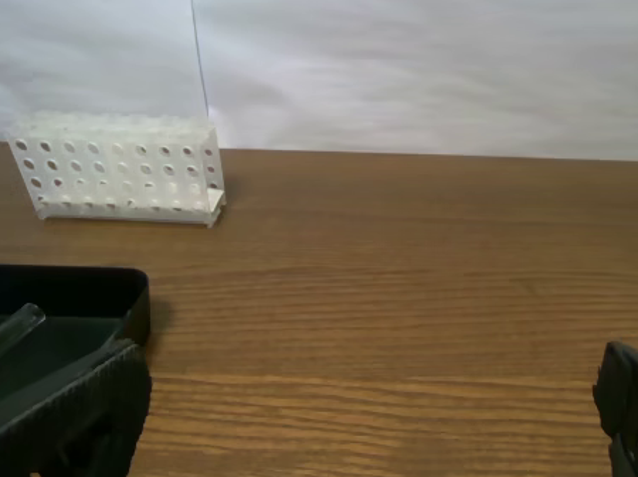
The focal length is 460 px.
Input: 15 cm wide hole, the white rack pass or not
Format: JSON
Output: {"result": true}
